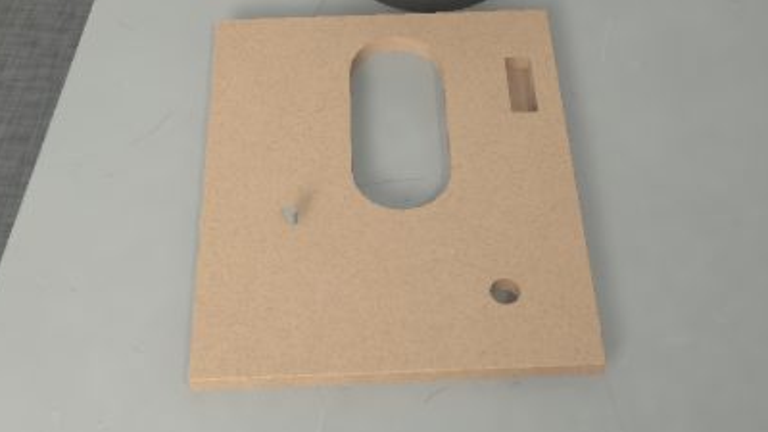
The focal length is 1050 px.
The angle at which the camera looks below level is 56°.
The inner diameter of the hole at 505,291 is 1.2 centimeters.
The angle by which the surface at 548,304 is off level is 0°.
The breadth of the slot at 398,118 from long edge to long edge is 4.3 centimeters.
